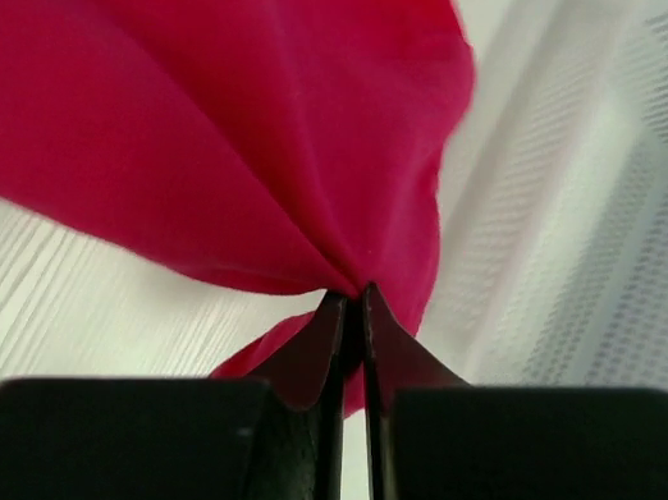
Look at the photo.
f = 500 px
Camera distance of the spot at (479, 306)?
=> 32.5 cm.
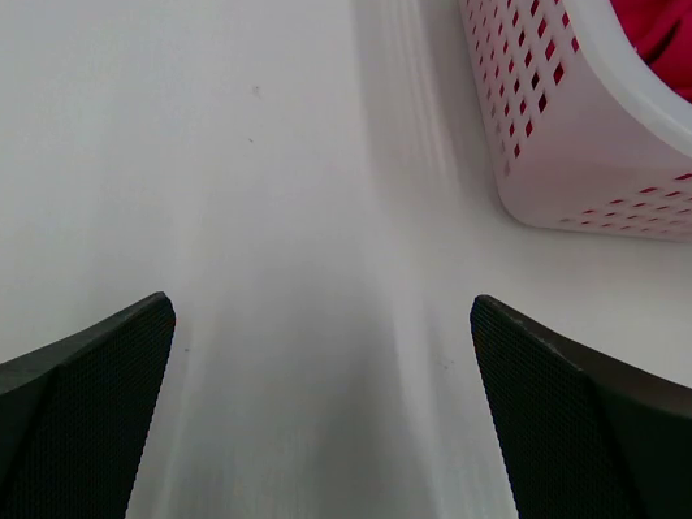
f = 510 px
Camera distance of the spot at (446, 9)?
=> 28.3 cm.
